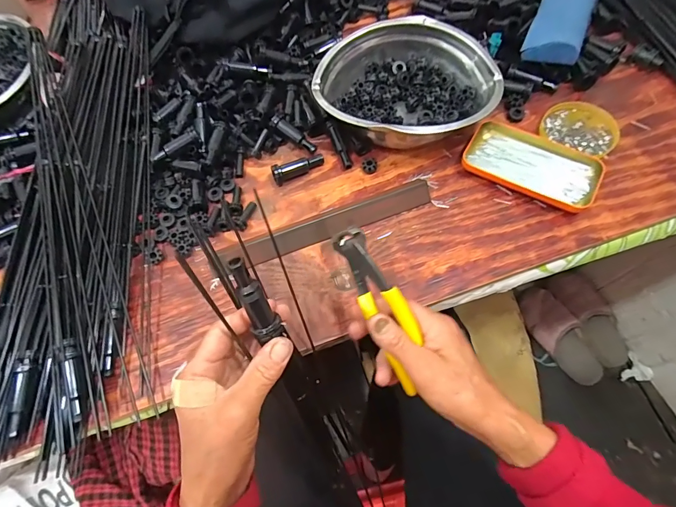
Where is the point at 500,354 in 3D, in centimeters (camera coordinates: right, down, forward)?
(40.2, 25.4, 100.6)

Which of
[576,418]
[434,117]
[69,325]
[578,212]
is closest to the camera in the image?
[69,325]

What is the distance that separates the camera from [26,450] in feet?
1.19

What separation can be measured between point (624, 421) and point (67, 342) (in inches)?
51.35

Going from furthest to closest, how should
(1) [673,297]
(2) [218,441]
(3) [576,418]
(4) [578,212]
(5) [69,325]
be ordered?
(3) [576,418] → (1) [673,297] → (4) [578,212] → (5) [69,325] → (2) [218,441]

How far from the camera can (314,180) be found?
0.48 m

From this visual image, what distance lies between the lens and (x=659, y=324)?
3.423 feet

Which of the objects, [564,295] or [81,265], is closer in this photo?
[81,265]

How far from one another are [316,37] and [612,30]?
0.42 meters

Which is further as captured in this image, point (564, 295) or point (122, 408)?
point (564, 295)

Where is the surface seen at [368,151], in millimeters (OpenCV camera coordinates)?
(38, -130, 499)

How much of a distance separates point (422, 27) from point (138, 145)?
0.39 m

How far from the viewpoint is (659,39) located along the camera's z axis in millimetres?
547

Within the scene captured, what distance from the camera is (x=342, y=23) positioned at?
0.60 meters

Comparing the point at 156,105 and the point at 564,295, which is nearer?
the point at 156,105

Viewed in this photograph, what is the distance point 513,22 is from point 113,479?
0.94m

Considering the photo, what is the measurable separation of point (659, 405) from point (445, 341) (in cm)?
114.8

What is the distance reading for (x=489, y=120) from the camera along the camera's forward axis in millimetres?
496

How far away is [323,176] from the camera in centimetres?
48.3

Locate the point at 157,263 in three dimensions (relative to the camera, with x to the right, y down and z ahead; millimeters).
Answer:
(-212, 11, 437)

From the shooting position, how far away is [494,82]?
1.592ft

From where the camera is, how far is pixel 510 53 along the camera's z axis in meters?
0.53

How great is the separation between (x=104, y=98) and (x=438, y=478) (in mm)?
635
